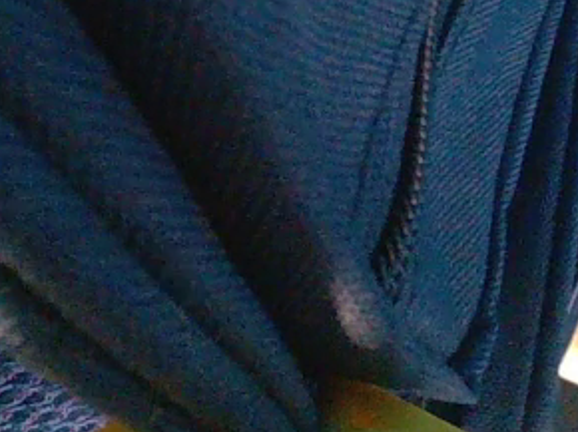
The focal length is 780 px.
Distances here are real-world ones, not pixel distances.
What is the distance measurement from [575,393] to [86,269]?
70.7 cm

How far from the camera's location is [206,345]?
69 millimetres

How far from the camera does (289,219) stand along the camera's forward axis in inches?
2.98

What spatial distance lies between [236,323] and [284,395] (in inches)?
0.43

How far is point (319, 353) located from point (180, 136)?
0.030 meters

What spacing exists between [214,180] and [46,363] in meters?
0.022

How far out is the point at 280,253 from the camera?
0.078 meters

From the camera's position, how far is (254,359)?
0.241 ft

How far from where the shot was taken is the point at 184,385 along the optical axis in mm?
68

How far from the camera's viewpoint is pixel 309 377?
88 millimetres

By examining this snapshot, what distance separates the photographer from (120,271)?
2.47 inches

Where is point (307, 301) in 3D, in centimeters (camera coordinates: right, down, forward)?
(0.2, 0.9, 8.1)

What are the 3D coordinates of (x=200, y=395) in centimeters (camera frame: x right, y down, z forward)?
(-0.8, 1.5, 6.9)

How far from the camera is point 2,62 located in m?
0.054

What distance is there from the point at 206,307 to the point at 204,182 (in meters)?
0.012

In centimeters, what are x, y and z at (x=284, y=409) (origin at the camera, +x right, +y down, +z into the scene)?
(0.0, 1.9, 7.8)

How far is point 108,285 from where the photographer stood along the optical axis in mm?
62
